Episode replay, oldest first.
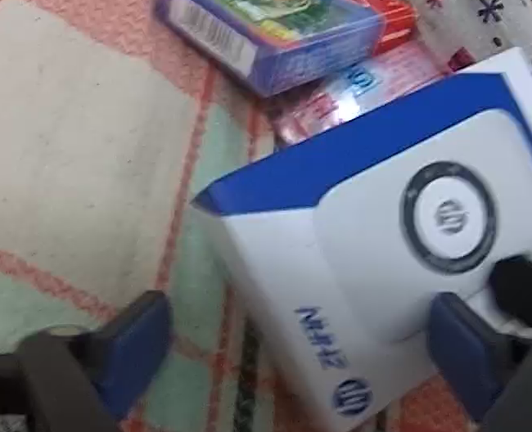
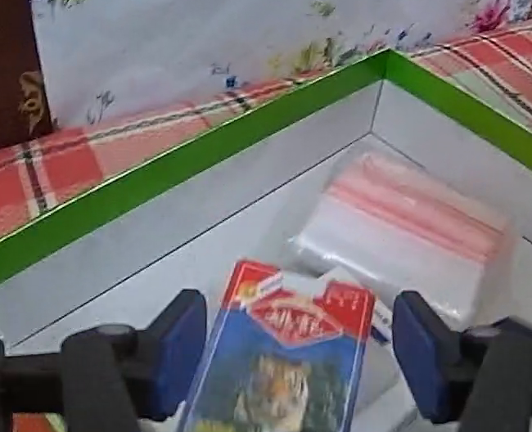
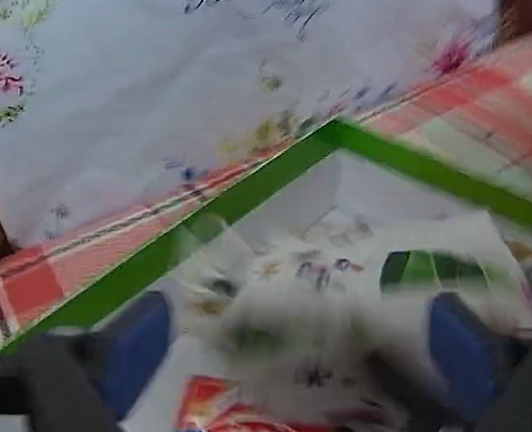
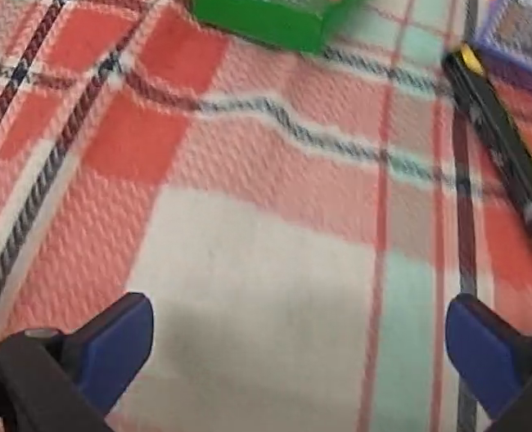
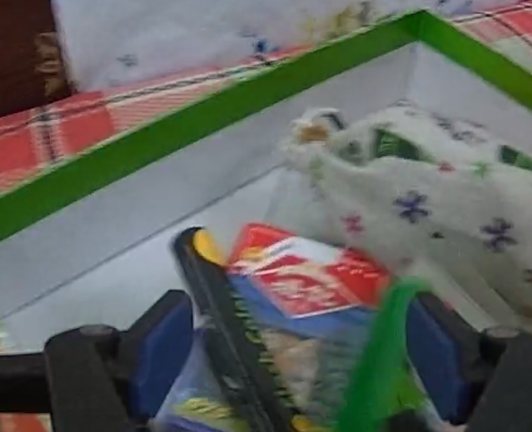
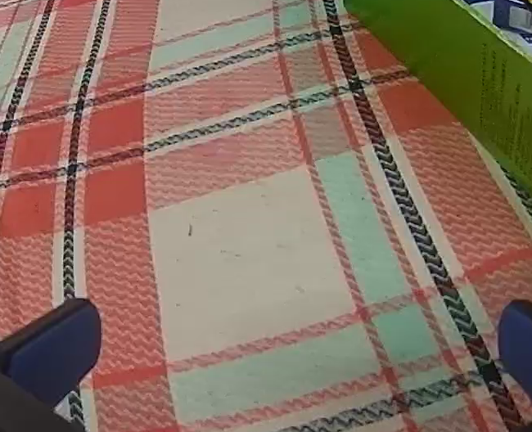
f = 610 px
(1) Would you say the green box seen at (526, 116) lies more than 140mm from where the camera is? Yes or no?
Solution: yes
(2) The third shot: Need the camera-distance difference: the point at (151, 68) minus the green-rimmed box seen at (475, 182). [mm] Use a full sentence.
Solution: The point at (151, 68) is more remote from the camera than the green-rimmed box seen at (475, 182) by 73mm.
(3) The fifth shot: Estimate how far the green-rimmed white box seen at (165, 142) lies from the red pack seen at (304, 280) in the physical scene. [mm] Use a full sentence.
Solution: The straight-line distance between the red pack seen at (304, 280) and the green-rimmed white box seen at (165, 142) is 91mm.
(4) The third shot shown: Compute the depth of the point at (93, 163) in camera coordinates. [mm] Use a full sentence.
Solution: The point at (93, 163) lies at roughly 389mm from the camera.
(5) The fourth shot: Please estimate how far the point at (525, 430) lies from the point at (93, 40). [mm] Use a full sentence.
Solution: distance from the point at (525, 430) to the point at (93, 40) is roughly 229mm
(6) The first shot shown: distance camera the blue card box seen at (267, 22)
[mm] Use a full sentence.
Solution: The blue card box seen at (267, 22) is at a depth of 195mm.
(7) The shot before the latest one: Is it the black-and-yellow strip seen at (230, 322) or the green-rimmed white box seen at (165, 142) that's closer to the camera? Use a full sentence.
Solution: Comparing the black-and-yellow strip seen at (230, 322) with the green-rimmed white box seen at (165, 142), the nearer to the camera is the black-and-yellow strip.
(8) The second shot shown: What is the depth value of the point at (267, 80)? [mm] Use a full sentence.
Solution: From where the picture was taken, the point at (267, 80) is about 467mm away.
